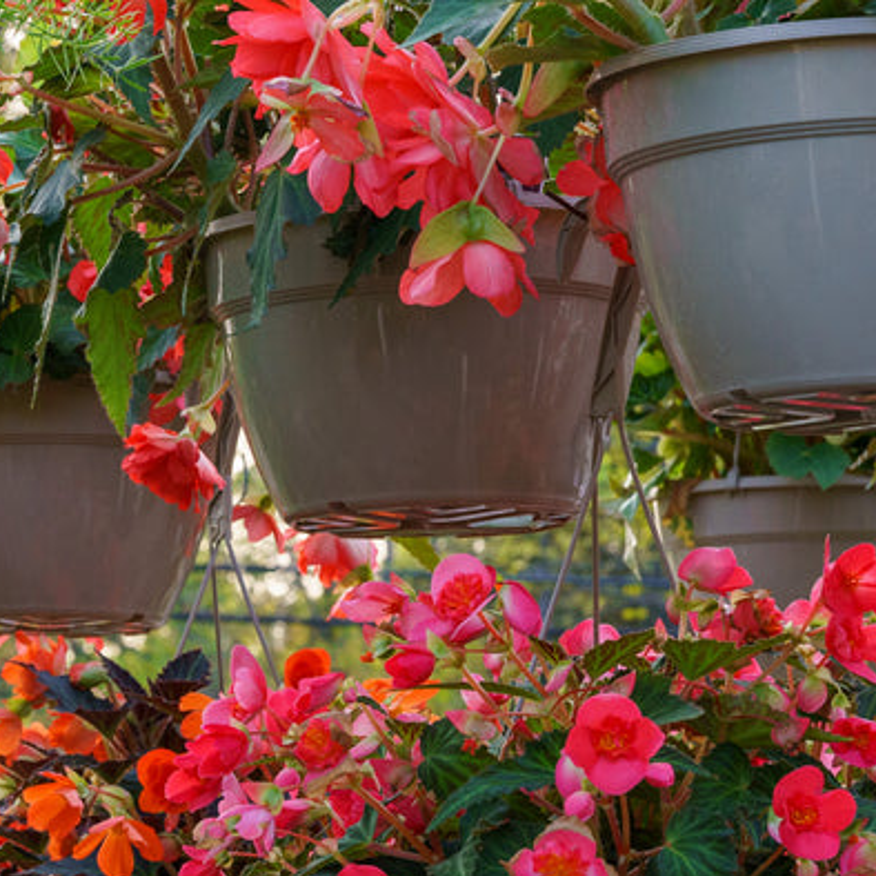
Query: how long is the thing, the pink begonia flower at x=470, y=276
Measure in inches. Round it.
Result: around 3 inches
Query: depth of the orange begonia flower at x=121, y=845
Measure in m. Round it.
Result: around 2.10 meters
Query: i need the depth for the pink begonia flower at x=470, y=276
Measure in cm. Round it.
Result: around 168 centimeters
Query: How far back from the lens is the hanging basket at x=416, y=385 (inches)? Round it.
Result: around 76 inches
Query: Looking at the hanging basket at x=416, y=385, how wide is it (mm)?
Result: around 243 millimeters
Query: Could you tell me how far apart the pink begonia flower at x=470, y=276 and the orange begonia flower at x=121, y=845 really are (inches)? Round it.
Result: around 24 inches
